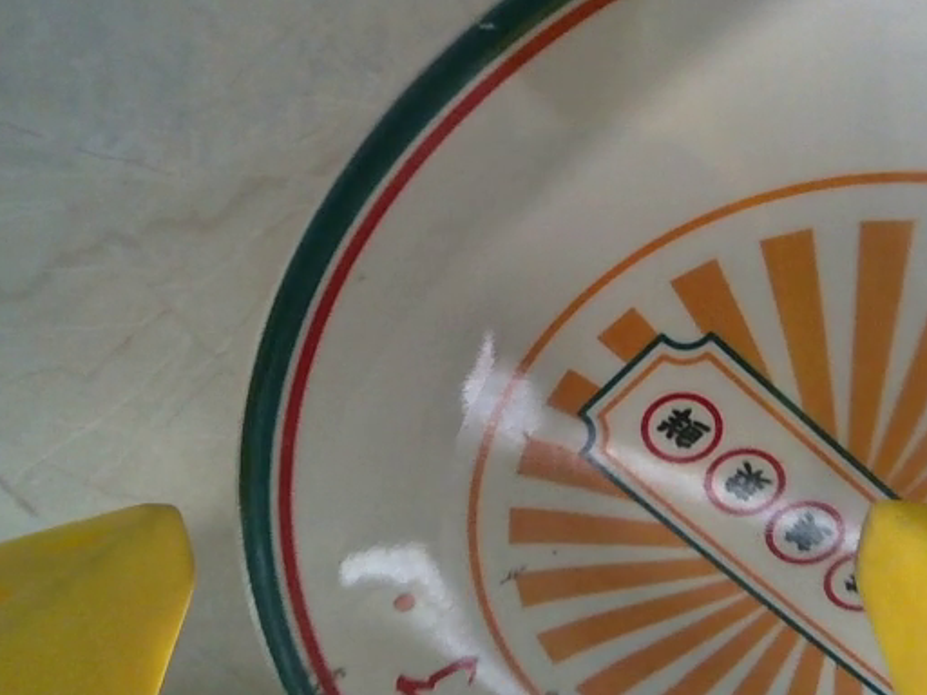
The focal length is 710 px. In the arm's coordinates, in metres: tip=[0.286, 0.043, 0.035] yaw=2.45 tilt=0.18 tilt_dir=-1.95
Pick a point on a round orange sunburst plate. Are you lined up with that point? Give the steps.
Round orange sunburst plate: pixel (714, 261)
Where the gripper would land: (527, 478)
Offset right in the image ≈ 0.025 m
Offset up in the image ≈ 0.034 m
Image right, in the arm's axes = (cos(yaw), sin(yaw)) = (cos(2.45), sin(2.45)) = (-0.770, 0.638)
Image up, in the arm's axes = (-sin(yaw), cos(yaw)) = (-0.638, -0.770)
Move = offset right * image right + offset up * image up = 0.025 * (-0.770, 0.638) + 0.034 * (-0.638, -0.770) = (-0.041, -0.010) m
New position = tip + move = (0.286, 0.043) + (-0.041, -0.010) = (0.245, 0.033) m
Distance to move = sqrt((-0.041)^2 + (-0.010)^2) = 0.042 m
Lined up (within 0.02 m)? 0.042 >= 0.02, so no
